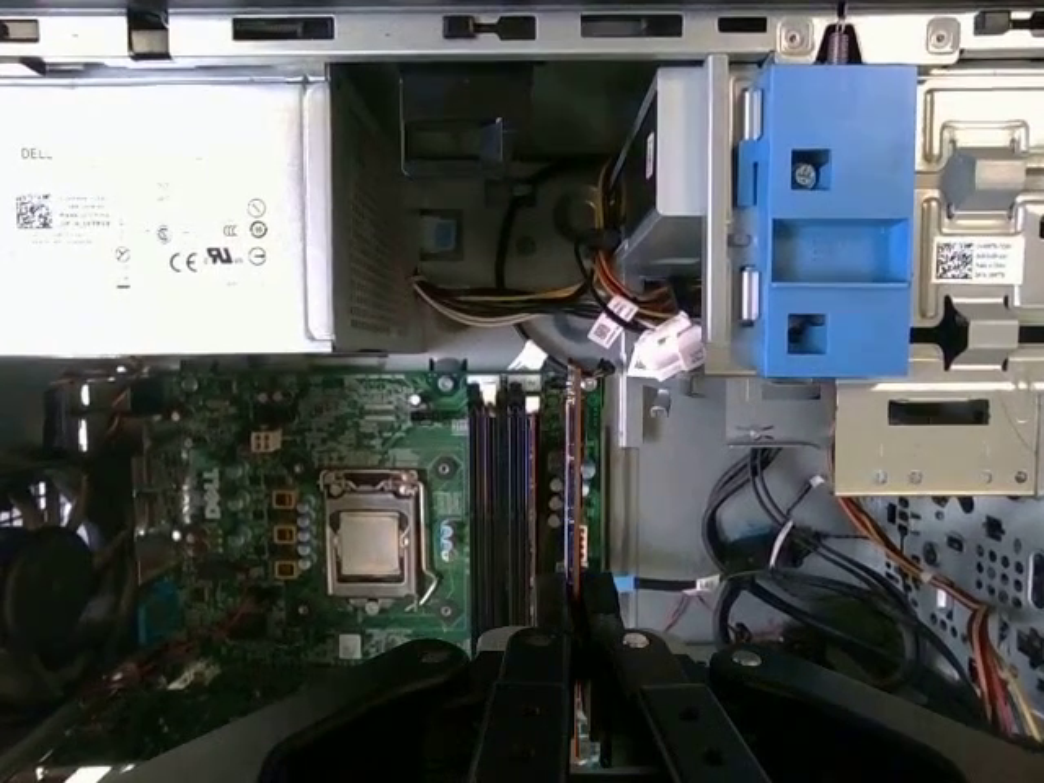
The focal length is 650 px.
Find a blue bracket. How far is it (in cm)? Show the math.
Position in the image: (824, 186)
Opposite edges: (824, 378), (828, 66)
Span in the image = √((828 - 824)² + (378 - 66)²) = 312 px
Actual span ≈ 8.1 cm
Depth = focal length · actual span / span in the image = 650 · 8.1 / 312 = 16.9 cm
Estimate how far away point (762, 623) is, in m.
0.336
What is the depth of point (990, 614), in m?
0.260
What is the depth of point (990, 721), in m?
0.214
